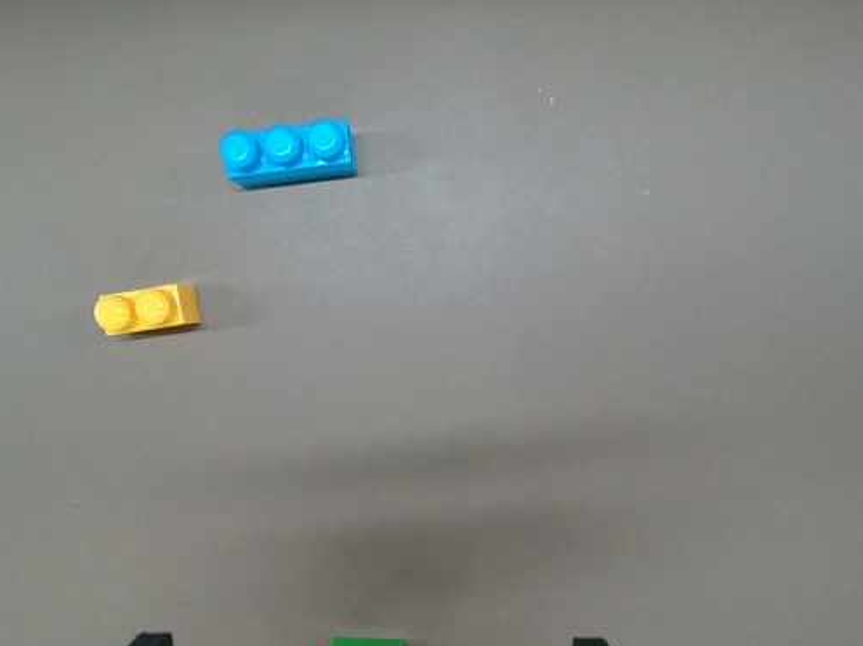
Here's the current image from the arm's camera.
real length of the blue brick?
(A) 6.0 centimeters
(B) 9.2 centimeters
B
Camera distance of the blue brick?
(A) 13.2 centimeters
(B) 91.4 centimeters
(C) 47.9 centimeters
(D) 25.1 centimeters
C
